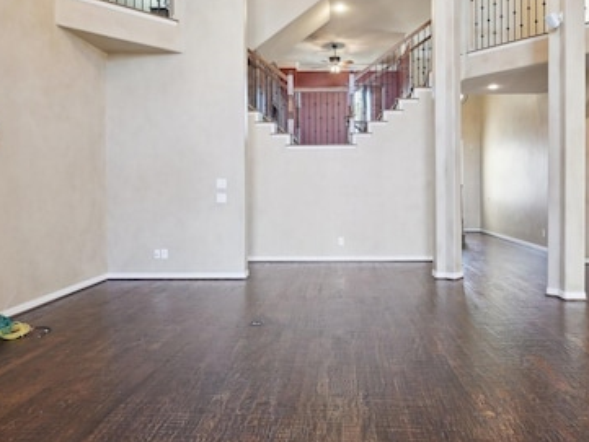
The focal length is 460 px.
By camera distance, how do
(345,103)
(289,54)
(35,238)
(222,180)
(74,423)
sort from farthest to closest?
(289,54) → (345,103) → (222,180) → (35,238) → (74,423)

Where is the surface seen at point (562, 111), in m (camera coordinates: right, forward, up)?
(2.98, 4.79, 1.21)

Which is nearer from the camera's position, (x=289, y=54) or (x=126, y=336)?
(x=126, y=336)

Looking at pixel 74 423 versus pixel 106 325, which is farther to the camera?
pixel 106 325

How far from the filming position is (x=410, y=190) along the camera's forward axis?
7278 mm

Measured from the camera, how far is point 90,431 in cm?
261

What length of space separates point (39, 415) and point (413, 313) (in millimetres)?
3050

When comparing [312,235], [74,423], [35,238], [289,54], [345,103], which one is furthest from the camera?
[289,54]

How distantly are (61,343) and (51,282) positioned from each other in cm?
165

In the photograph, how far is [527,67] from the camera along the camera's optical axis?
597 centimetres

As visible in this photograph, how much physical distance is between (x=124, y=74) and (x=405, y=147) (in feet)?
13.8

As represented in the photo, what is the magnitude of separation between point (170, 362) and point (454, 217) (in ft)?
13.3

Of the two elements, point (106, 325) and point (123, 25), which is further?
point (123, 25)

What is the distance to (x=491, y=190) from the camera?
11006mm

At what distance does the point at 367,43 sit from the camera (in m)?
10.5

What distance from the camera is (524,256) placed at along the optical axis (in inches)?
305

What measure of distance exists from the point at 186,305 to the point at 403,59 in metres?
5.29

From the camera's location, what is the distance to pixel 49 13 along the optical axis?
514cm

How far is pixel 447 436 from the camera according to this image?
2339mm

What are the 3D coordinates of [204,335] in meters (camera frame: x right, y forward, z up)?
(-0.73, 4.13, -0.94)

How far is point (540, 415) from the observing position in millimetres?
2495

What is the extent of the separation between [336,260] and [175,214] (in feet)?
8.46

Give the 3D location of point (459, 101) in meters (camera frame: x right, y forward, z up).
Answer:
(2.28, 6.07, 1.64)
